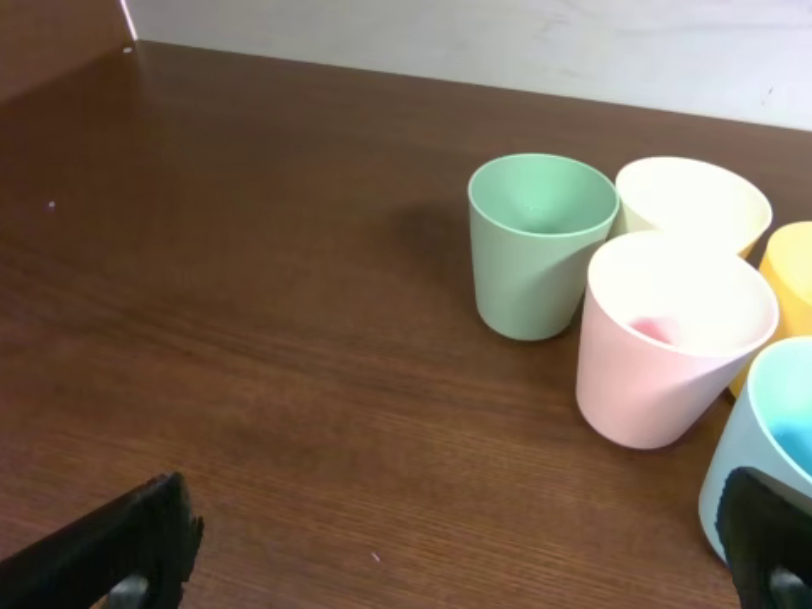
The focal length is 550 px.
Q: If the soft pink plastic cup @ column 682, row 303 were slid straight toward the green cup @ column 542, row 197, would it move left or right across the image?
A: left
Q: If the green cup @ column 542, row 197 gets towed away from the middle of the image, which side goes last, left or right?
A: left
